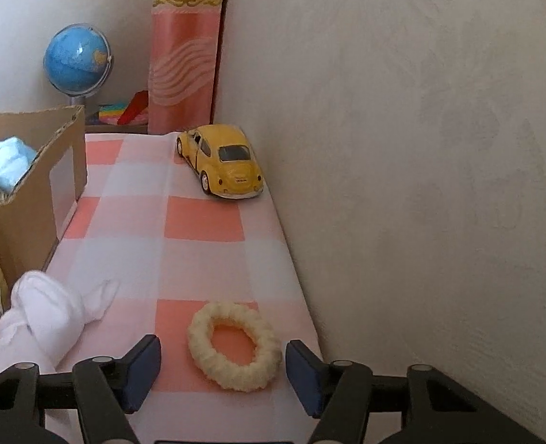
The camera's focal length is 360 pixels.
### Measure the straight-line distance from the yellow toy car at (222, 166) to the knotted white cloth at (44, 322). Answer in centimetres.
About 18.5 cm apart.

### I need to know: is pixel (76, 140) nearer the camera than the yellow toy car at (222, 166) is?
yes

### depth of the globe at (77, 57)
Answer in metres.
I'd estimate 0.789 m.

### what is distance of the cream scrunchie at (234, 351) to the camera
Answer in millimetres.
Roughly 164 mm.

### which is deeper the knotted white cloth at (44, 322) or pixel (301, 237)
The farther one is pixel (301, 237).

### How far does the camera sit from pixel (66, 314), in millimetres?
Estimated at 132 mm.

